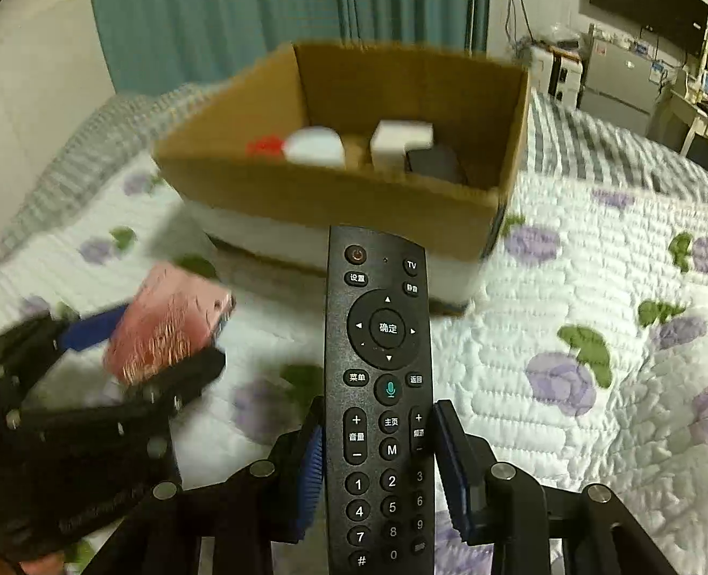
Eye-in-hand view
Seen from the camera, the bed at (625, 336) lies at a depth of 0.168 m.
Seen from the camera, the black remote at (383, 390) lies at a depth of 0.101 m.
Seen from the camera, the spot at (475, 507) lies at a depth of 0.059 m.
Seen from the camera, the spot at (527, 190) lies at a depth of 0.260 m.
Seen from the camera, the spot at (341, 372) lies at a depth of 0.100 m.
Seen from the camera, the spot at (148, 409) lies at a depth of 0.095 m.
